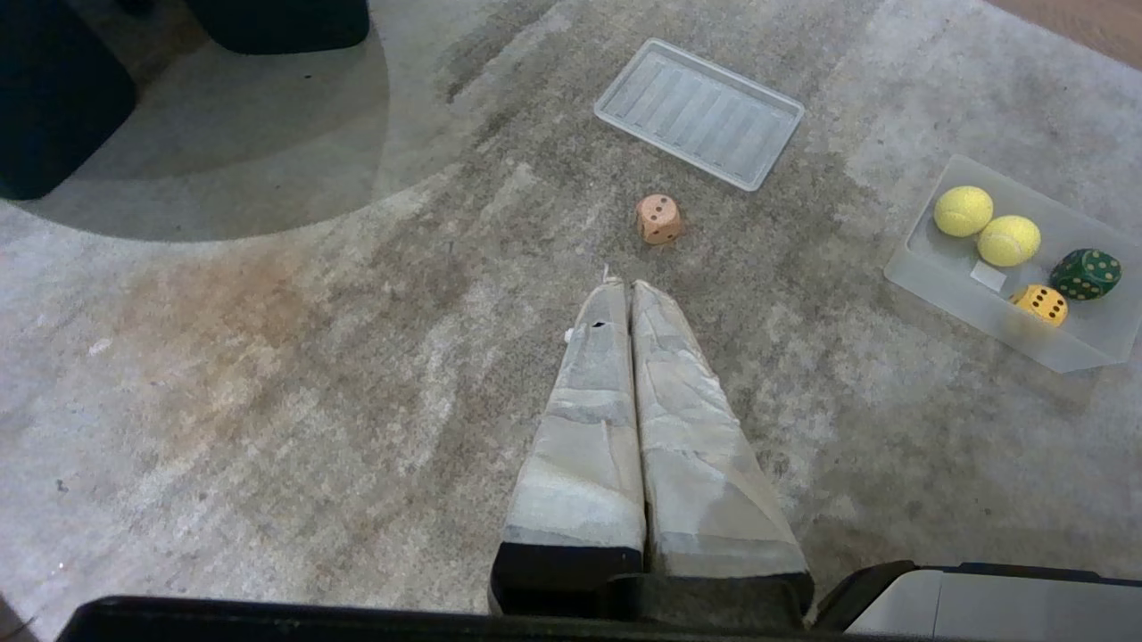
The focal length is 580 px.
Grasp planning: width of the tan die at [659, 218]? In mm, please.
55 mm.
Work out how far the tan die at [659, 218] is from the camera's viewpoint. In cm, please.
74.2 cm.
